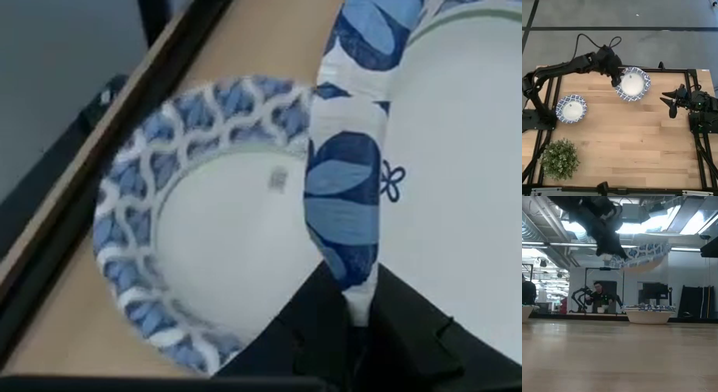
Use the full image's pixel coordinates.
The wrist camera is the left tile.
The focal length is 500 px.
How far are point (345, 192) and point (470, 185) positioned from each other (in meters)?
0.08

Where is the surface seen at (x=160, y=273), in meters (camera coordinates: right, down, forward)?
(-0.055, 0.043, 0.287)

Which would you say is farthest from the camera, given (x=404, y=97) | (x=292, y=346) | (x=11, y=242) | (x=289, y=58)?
(x=11, y=242)

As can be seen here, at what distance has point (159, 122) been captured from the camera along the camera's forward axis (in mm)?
327

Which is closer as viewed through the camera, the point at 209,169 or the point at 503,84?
the point at 503,84

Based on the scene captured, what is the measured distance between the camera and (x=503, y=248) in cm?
15.0

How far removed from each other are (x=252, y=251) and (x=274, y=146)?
2.88 inches

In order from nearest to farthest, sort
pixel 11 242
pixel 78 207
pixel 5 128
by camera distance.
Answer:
pixel 78 207
pixel 11 242
pixel 5 128

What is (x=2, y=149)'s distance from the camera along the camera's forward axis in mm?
1308

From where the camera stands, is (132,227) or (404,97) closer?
(404,97)

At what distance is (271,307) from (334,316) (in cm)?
22.0

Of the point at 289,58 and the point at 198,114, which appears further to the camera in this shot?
the point at 289,58

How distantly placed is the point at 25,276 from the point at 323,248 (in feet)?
0.87

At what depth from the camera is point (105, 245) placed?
27.9 centimetres

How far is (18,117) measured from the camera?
1.36 meters

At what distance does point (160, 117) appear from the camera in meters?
0.33

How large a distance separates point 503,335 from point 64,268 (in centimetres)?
25.7

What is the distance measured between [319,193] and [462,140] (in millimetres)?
80

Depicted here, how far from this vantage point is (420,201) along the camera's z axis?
0.14 meters

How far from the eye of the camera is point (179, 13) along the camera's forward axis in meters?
0.41

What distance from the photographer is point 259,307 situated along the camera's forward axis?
0.29m

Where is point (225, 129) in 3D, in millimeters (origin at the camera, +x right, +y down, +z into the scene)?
(-23, -45, 343)

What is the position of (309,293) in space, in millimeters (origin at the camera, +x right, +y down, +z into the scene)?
(8, 16, 84)
